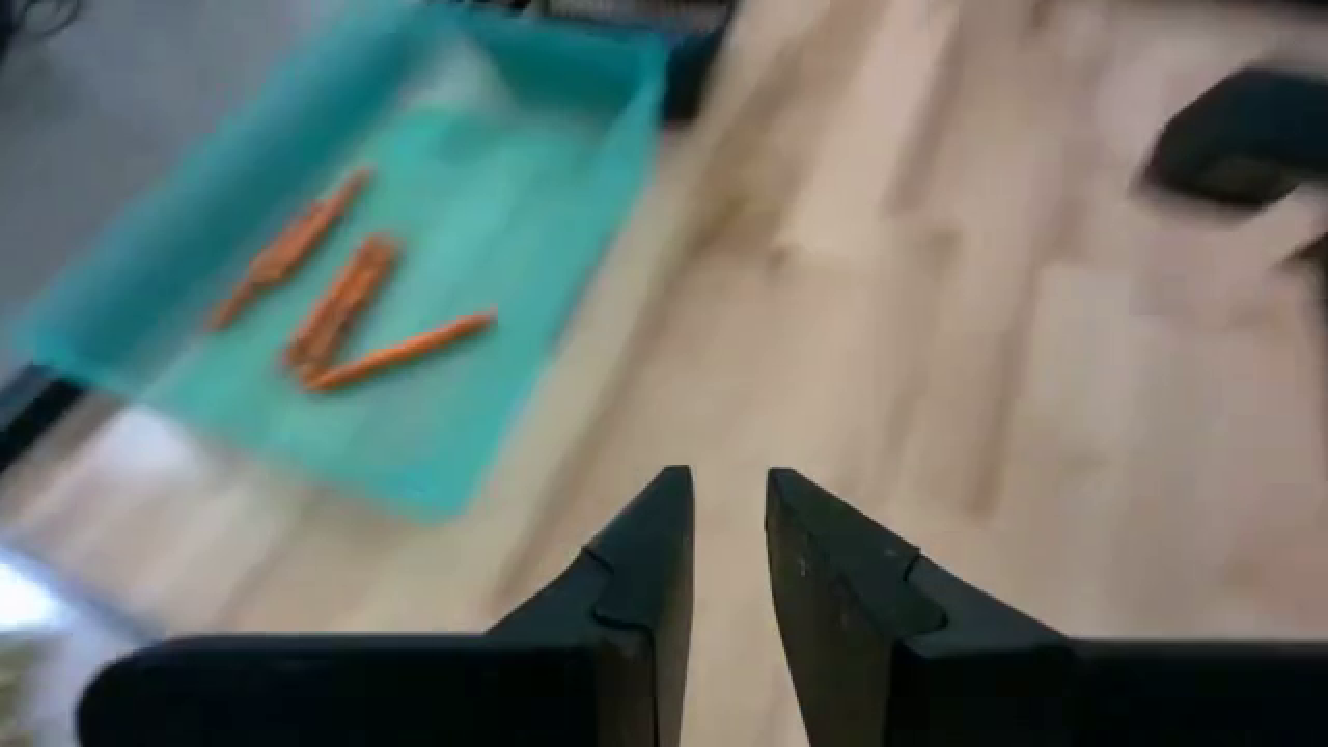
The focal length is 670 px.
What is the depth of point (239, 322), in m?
0.335
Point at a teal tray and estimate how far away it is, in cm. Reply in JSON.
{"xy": [494, 106], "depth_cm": 40.5}
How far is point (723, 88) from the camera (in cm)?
42.4
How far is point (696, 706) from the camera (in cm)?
24.5
